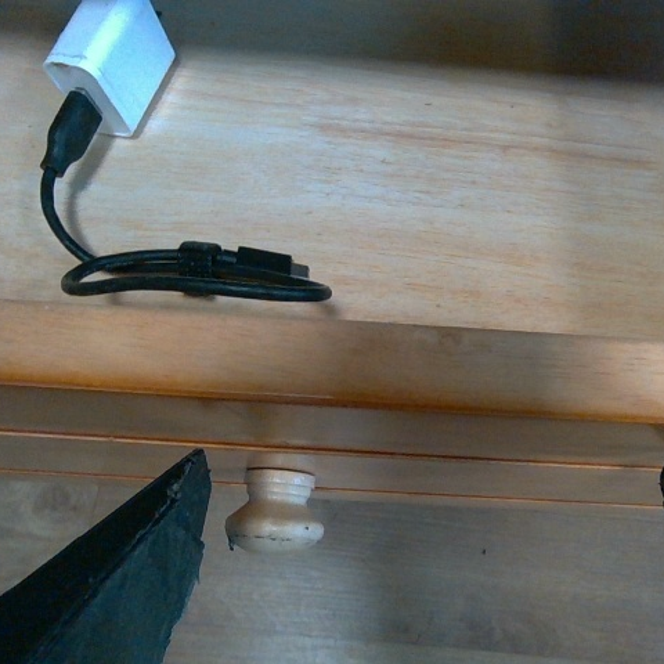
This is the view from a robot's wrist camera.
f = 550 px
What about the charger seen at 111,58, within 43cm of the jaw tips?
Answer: yes
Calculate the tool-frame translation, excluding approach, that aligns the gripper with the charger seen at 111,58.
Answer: 10.9cm to the left, 5.8cm up
